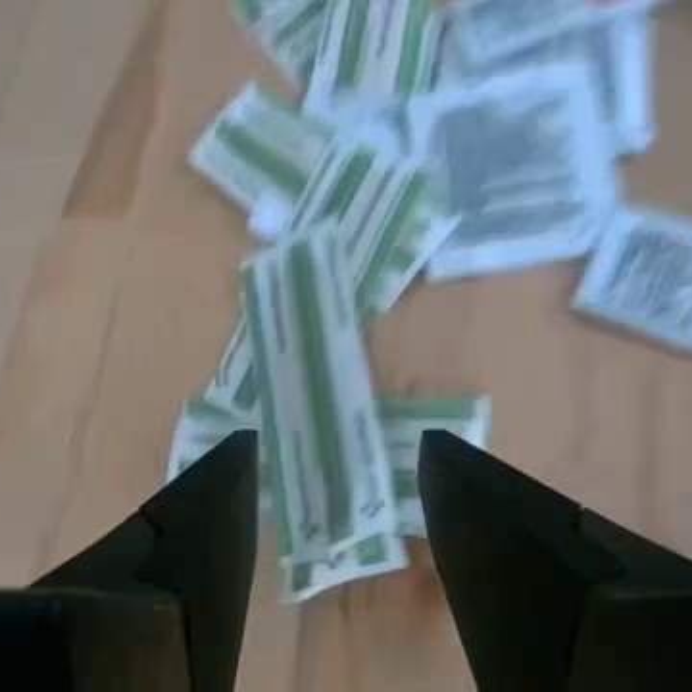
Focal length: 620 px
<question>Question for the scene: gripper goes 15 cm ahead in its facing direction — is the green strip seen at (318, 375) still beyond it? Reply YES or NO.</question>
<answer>NO</answer>
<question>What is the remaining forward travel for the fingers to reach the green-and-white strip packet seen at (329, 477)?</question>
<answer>Roughly 1.8 in.</answer>
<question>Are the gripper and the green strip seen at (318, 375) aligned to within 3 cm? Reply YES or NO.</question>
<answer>YES</answer>
